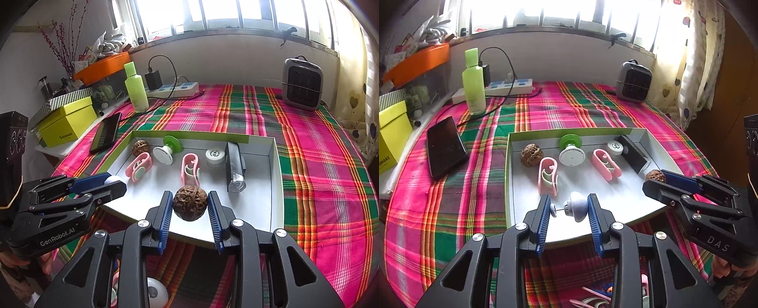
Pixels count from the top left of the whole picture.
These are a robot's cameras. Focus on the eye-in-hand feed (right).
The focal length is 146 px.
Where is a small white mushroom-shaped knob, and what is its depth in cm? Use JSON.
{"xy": [577, 208], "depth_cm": 10.6}
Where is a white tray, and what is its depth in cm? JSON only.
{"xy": [651, 140], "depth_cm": 23.5}
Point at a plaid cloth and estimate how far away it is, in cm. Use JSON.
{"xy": [450, 213], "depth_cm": 12.8}
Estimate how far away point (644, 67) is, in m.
0.352
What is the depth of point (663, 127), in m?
0.348
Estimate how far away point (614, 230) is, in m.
0.073
